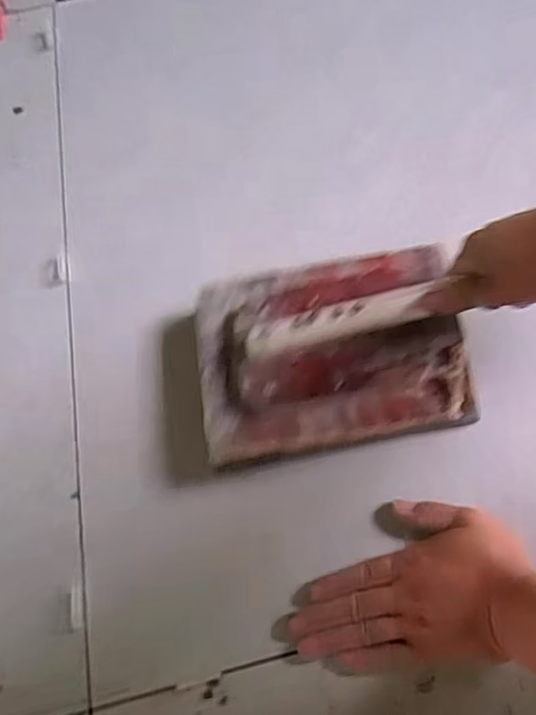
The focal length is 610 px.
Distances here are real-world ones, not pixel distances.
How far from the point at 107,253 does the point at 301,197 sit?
190 millimetres

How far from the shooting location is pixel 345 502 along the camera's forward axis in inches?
20.05

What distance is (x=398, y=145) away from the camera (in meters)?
0.597

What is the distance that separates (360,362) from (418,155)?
24.9 cm

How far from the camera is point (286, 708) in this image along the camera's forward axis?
46.9 centimetres

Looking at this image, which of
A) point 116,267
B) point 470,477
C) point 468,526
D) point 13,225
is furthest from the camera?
point 13,225

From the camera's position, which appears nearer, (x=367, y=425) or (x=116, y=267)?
(x=367, y=425)

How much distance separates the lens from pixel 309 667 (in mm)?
472

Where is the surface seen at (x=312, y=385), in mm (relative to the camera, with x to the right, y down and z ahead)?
(42, 21, 488)

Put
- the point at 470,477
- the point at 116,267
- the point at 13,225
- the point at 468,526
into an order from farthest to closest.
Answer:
the point at 13,225 → the point at 116,267 → the point at 470,477 → the point at 468,526

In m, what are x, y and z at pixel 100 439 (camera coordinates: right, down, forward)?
(-0.129, 0.068, 0.571)

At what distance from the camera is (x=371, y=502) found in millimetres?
504

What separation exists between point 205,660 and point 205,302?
28.1cm

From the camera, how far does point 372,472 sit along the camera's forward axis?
51.2cm

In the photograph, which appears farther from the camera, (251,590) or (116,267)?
(116,267)

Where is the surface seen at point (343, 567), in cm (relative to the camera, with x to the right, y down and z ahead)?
(6.7, 16.5, 48.8)

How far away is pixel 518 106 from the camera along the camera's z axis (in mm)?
589

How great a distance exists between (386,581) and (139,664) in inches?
7.69

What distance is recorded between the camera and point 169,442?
563 mm

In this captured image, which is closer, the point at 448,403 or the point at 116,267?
the point at 448,403

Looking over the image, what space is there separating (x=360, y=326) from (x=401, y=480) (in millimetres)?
137

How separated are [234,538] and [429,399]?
0.643 feet

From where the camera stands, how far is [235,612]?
0.500 m
